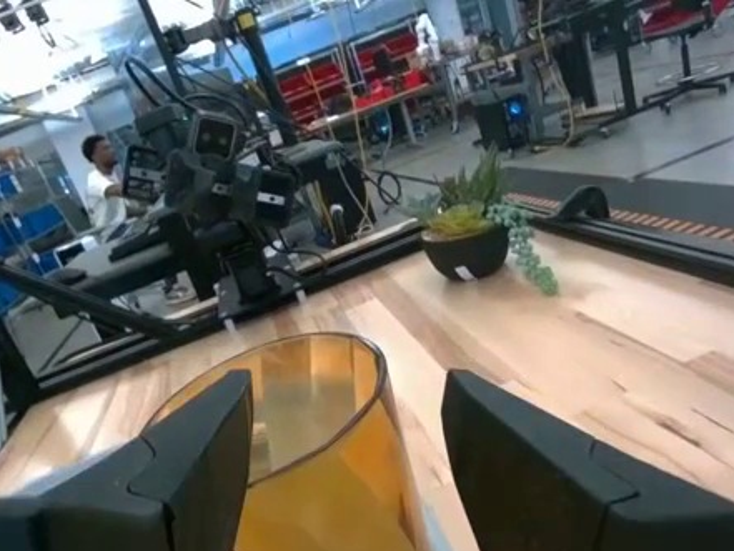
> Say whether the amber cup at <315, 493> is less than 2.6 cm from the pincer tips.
No
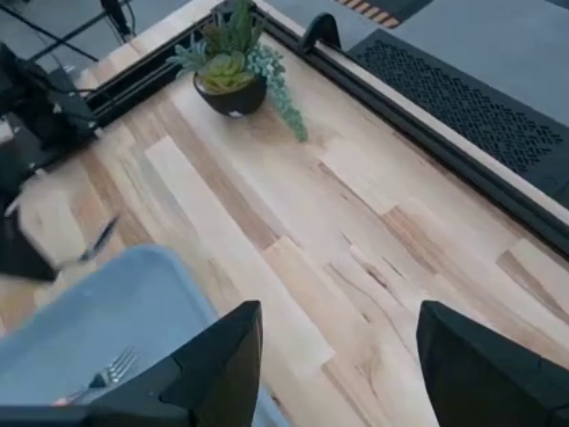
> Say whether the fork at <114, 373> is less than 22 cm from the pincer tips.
No
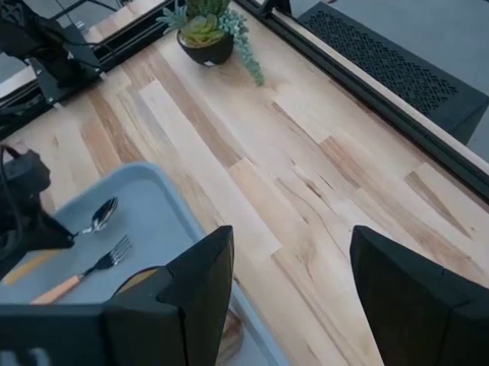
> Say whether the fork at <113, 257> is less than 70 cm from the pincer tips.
Yes
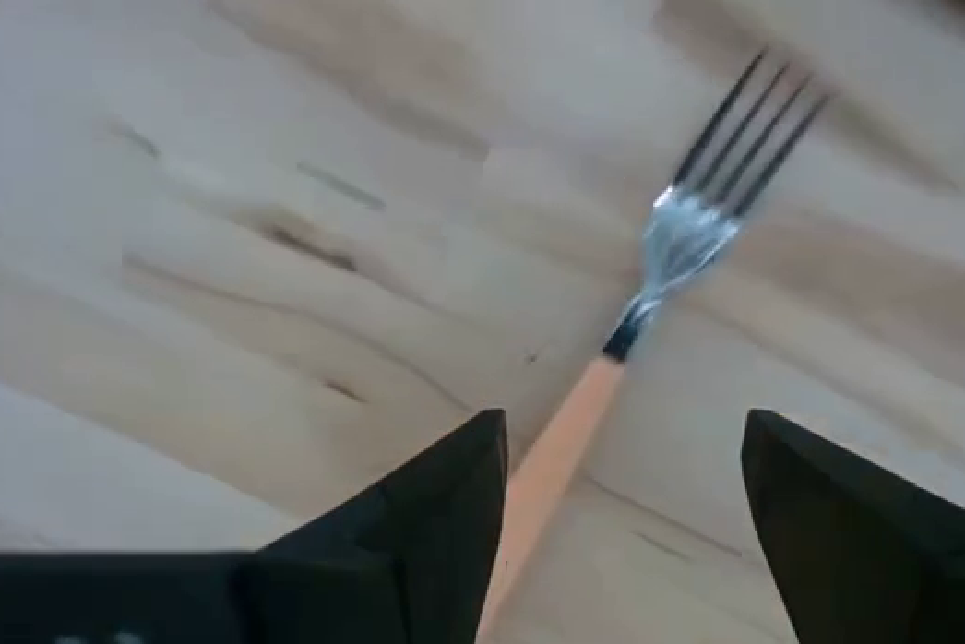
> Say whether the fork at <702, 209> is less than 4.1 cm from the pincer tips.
No
